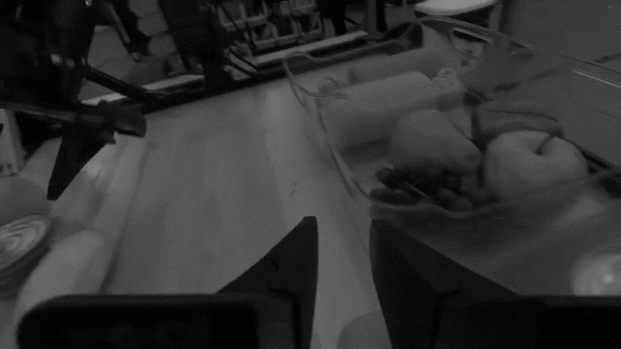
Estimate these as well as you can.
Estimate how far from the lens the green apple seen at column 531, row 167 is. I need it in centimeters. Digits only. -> 24.7
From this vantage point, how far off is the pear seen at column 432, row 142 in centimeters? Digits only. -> 29.1
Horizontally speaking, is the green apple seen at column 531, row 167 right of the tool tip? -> Yes.
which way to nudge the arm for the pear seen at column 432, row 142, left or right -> right
